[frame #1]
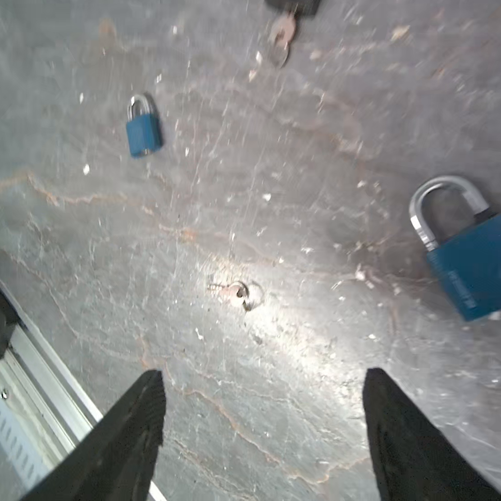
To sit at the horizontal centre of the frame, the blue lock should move right.
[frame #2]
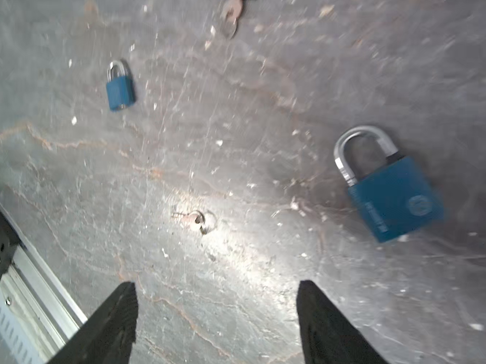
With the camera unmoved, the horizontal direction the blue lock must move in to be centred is right.
